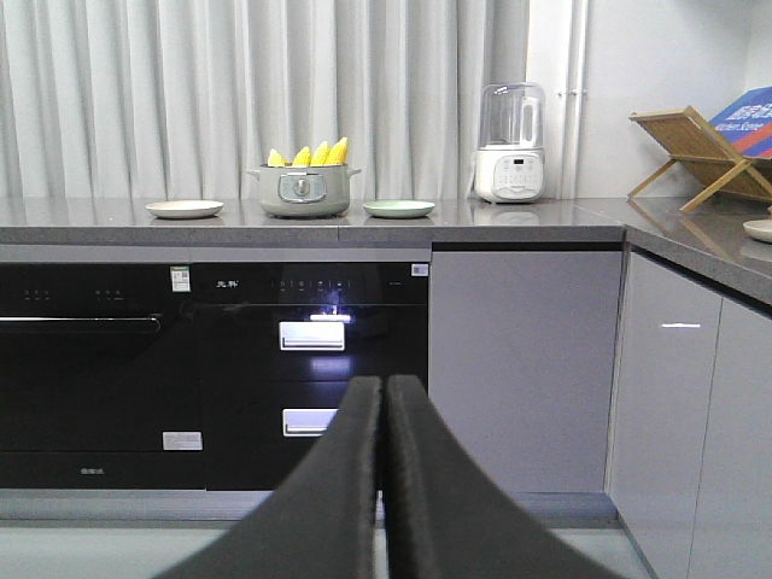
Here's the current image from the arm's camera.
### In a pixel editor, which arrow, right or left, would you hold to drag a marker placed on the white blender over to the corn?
Left

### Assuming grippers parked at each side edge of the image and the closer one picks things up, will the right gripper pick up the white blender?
Yes

